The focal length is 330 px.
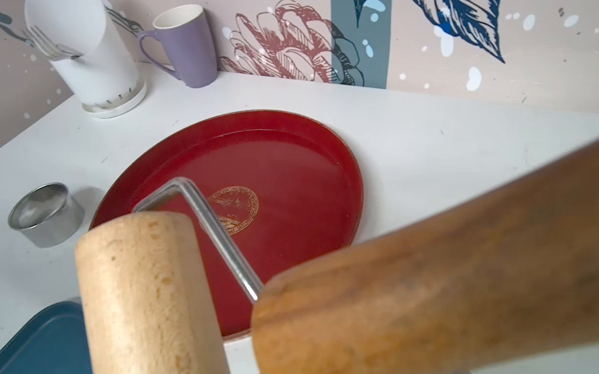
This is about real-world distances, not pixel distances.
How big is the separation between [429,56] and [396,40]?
1.94 inches

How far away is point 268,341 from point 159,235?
0.054 metres

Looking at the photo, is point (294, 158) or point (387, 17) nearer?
point (294, 158)

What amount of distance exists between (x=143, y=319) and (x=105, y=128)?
1.795 feet

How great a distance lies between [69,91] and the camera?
2.309 feet

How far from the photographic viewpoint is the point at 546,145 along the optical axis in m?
0.375

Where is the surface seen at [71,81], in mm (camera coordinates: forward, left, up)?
(513, 362, 155)

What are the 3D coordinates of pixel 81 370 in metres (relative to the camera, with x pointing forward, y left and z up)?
(0.268, 0.190, -0.149)

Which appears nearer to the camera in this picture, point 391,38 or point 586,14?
point 586,14

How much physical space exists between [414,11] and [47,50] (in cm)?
47.9

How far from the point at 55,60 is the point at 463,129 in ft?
1.810

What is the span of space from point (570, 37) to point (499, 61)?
0.223ft

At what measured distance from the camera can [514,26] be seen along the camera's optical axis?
1.321 ft

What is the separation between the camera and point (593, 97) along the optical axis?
15.93 inches

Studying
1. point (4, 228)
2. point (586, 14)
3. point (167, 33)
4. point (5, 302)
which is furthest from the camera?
point (167, 33)

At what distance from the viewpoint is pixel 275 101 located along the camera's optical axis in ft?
1.701

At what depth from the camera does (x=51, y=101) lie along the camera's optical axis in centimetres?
67.6

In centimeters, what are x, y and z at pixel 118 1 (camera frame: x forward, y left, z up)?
(62.9, 34.6, 32.8)

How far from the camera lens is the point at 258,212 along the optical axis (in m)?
0.362

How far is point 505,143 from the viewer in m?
0.386

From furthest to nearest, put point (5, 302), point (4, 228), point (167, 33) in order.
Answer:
point (167, 33) → point (4, 228) → point (5, 302)

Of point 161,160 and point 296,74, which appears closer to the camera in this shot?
point 161,160

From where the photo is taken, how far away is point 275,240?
0.334m
